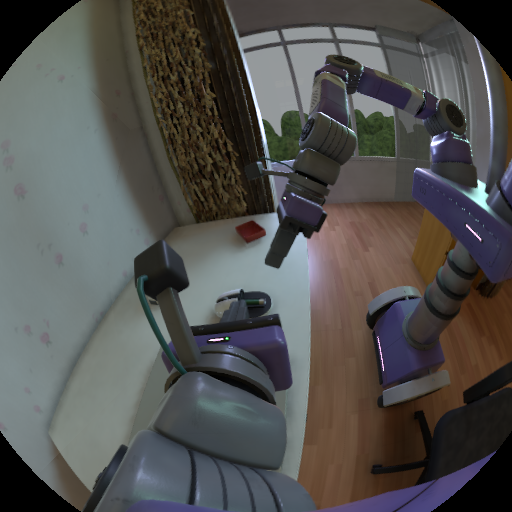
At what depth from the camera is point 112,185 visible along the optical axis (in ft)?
1.598

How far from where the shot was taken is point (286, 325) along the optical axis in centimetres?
32.5

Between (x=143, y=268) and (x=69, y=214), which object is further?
(x=69, y=214)

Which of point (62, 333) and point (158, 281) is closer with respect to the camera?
point (158, 281)

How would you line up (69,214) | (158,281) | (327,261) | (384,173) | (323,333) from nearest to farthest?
1. (158,281)
2. (69,214)
3. (323,333)
4. (327,261)
5. (384,173)

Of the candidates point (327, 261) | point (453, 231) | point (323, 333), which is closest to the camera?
point (453, 231)

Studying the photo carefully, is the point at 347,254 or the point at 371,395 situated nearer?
the point at 371,395

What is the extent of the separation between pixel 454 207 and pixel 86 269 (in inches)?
37.60

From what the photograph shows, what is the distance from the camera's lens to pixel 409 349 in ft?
1.585

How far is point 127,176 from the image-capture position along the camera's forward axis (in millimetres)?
550

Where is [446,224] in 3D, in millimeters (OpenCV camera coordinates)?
(434, -72, 262)

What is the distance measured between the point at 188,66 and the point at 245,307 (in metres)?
0.761

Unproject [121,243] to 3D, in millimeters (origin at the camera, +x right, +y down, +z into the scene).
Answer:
(-475, -44, 541)

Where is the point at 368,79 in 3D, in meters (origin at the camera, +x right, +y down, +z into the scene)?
(0.264, -0.414, 0.237)

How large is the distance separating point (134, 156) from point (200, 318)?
68.0 centimetres

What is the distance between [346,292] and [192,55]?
1.549 m

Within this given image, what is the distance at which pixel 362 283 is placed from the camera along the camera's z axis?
4.048ft

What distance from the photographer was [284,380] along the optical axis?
11.2 cm

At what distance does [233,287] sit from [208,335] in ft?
0.990

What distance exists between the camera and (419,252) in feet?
3.649

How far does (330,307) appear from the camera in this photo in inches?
45.46

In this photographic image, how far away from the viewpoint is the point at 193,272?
519 mm

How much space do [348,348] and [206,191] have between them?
1.090m
